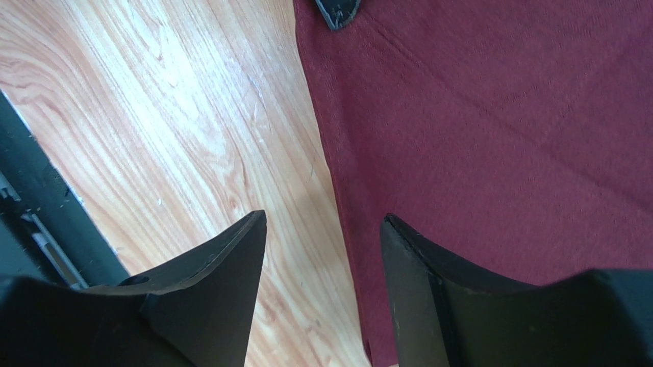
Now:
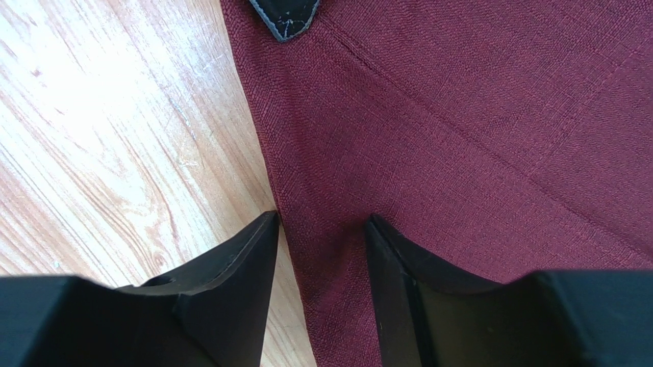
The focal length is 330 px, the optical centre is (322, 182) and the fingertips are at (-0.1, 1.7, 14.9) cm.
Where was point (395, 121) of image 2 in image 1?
[419, 95]
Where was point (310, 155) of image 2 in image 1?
[352, 119]
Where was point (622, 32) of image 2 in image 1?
[613, 19]
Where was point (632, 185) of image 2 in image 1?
[643, 155]
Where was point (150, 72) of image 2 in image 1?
[235, 56]
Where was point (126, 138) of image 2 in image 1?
[215, 106]
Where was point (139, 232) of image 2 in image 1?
[220, 180]
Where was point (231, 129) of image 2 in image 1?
[292, 99]
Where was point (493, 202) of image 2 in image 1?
[507, 166]
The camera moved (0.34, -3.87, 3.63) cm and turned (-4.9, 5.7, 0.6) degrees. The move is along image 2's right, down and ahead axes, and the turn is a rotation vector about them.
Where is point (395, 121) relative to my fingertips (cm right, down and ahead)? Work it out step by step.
Same point in image 1: (419, 95)
Lens distortion: small
Corrected for the turn = (419, 95) rotated by (4.9, -5.7, -0.6) degrees = (385, 66)
Parallax in y = 66 - 121 = -55 px
Pixels from centre = 66 - 182 = -116 px
Depth = (focal length * move down - pixels from centre * move ahead) / parallax = (330 * (-3.87) - (-116) * 3.63) / (-55) = (-1277.1 - (-421.08)) / (-55) = -856.02 / (-55) = 15.6 cm
Right of the camera = (x - centre x) * depth / focal length = (395 - 322) * 15.6 / 330 = 3.5 cm
Down from the camera = (y - centre y) * depth / focal length = (121 - 182) * 15.6 / 330 = -2.9 cm
Offset = (right, down, depth) - fingertips = (3.5, -2.9, 15.6) - (-0.1, 1.7, 14.9) = (3.6, -4.6, 0.7) cm
Between the fingers? no
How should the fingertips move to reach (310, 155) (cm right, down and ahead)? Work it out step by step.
Same point in image 1: (352, 119)
Lens distortion: small
Corrected for the turn = (352, 119) rotated by (4.9, -5.7, -0.6) degrees = (319, 89)
Parallax in y = 89 - 155 = -66 px
Pixels from centre = 89 - 182 = -93 px
Depth = (focal length * move down - pixels from centre * move ahead) / parallax = (330 * (-3.87) - (-93) * 3.63) / (-66) = (-1277.1 - (-337.59)) / (-66) = -939.51 / (-66) = 14.2 cm
Right of the camera = (x - centre x) * depth / focal length = (310 - 322) * 14.2 / 330 = -0.5 cm
Down from the camera = (y - centre y) * depth / focal length = (155 - 182) * 14.2 / 330 = -1.2 cm
Offset = (right, down, depth) - fingertips = (-0.5, -1.2, 14.2) - (-0.1, 1.7, 14.9) = (-0.4, -2.9, -0.7) cm
Between the fingers? no
